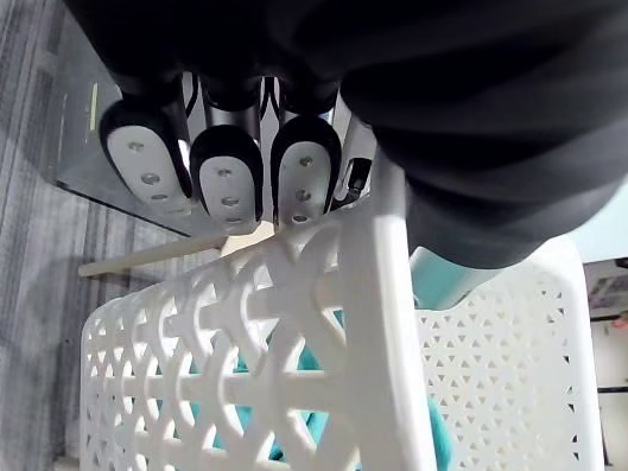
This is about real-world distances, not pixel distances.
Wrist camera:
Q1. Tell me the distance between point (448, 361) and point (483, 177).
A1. 22.1 cm

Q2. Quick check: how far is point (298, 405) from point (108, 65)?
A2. 8.4 cm

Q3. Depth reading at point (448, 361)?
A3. 24.5 cm

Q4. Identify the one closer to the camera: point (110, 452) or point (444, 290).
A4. point (444, 290)

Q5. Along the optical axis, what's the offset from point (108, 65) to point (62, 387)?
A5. 52.4 cm

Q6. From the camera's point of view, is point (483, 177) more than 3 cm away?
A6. yes

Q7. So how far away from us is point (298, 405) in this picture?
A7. 8.0 cm

